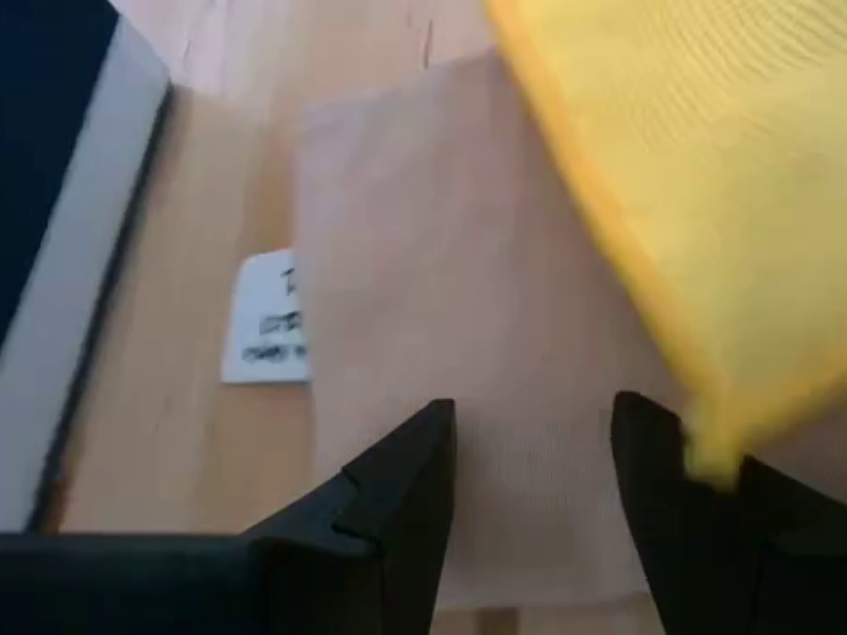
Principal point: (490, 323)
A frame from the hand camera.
Input: The small white tag's position minus the fingertip position, in camera axes x forward, y right, z up, units of centimetres: what is it?
Output: 3.8, -6.8, 1.2
